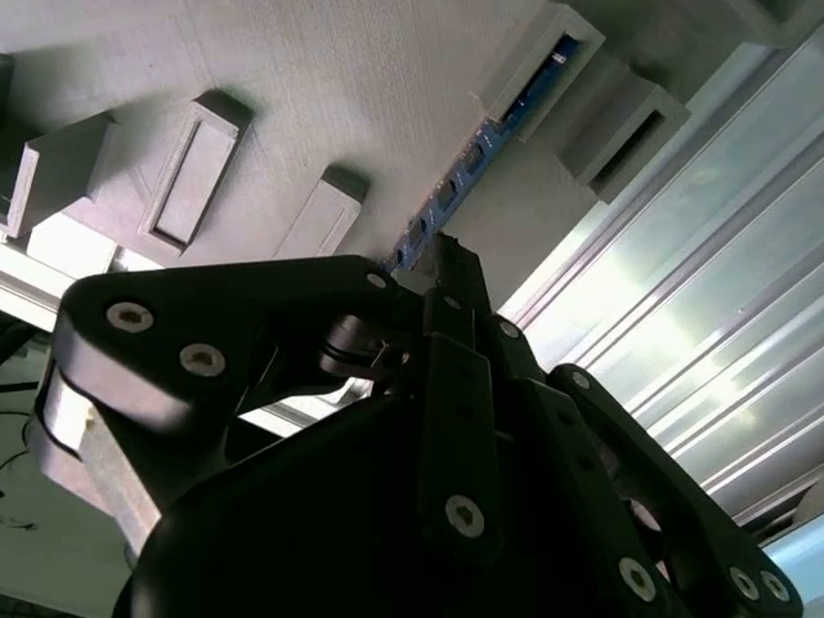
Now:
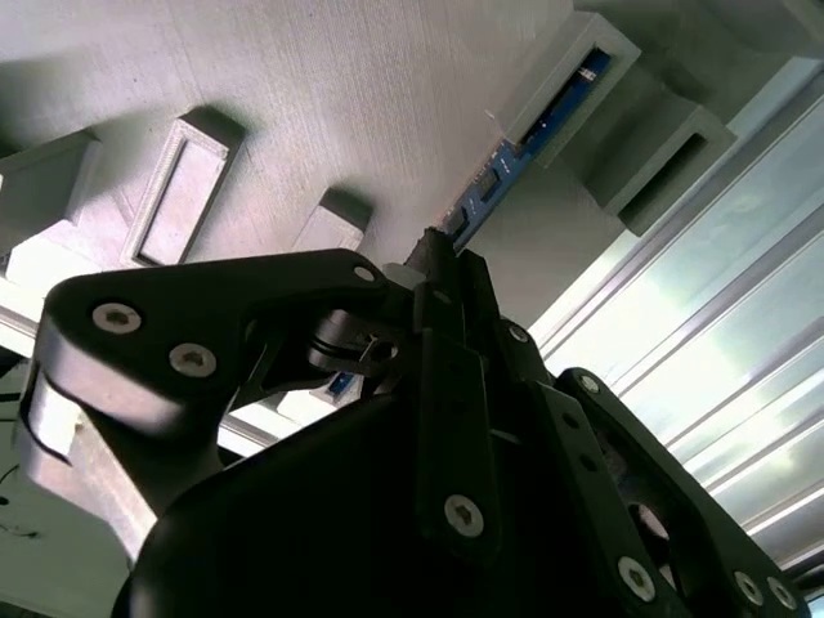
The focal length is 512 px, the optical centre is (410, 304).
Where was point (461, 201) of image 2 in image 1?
[449, 175]
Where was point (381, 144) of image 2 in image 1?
[377, 124]
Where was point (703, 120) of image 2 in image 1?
[661, 99]
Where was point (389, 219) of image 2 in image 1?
[384, 192]
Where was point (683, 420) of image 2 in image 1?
[655, 379]
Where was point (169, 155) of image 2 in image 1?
[184, 134]
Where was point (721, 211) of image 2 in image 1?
[684, 184]
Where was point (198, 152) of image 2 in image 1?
[211, 132]
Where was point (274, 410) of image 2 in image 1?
hidden
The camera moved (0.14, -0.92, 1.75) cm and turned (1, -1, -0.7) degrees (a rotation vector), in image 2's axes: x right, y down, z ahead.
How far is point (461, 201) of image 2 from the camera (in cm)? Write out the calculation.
In image 1: (449, 175)
Lens distortion: small
Corrected for the turn = (449, 175) rotated by (-1, 1, 0.7) degrees = (459, 185)
Shift in y = 185 - 201 = -16 px
Pixels from centre = 185 - 304 = -119 px
Depth = (focal length * move down - pixels from centre * move ahead) / shift = (512 * (-0.92) - (-119) * 1.75) / (-16) = (-471.04 - (-208.25)) / (-16) = -262.79 / (-16) = 16.4 cm
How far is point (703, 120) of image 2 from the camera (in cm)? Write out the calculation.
In image 1: (661, 99)
Lens distortion: small
Corrected for the turn = (661, 99) rotated by (-1, 1, 0.7) degrees = (673, 111)
Shift in x = 673 - 703 = -30 px
Pixels from centre = 673 - 410 = 263 px
Depth = (focal length * move right - pixels from centre * move ahead) / shift = (512 * 0.14 - 263 * 1.75) / (-30) = (71.68 - 460.25) / (-30) = -388.57 / (-30) = 13.0 cm
